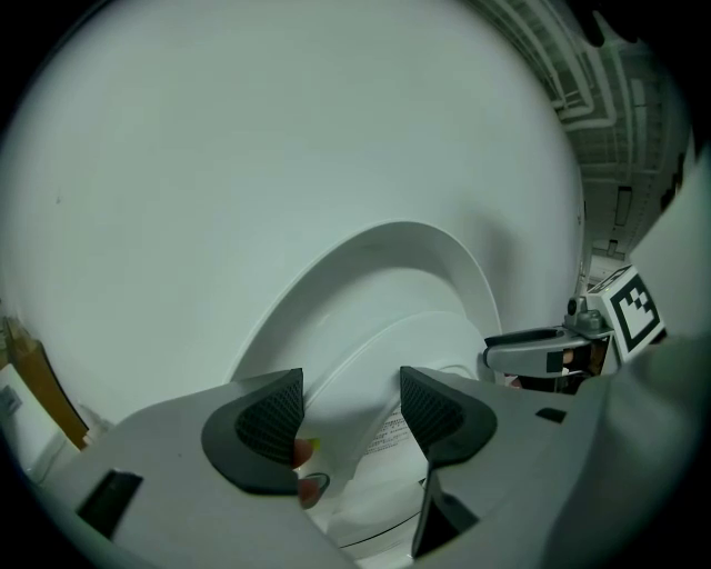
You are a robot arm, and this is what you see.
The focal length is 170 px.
The spot at pixel 420,416 vs the spot at pixel 447,263: is the first one nearer the camera?
a) Yes
b) No
Answer:
a
What distance is the spot at pixel 372,323 from the camera at?
a) 17 cm
b) 131 cm
c) 33 cm
d) 66 cm
Answer:
a
Estimate the real-world distance between the spot at pixel 407,230 and the spot at pixel 244,277.
a) 30 cm
b) 8 cm
c) 4 cm
d) 15 cm
Answer:
d
Next, the distance between the spot at pixel 447,263 and the spot at pixel 421,417.
a) 11 cm
b) 17 cm
Answer:
b
From the camera's point of view, is the spot at pixel 407,230 or the spot at pixel 469,212 farther away?
a) the spot at pixel 469,212
b) the spot at pixel 407,230
Answer:
a
Depth reading at the spot at pixel 421,417?
a) 5 cm
b) 7 cm
Answer:
b
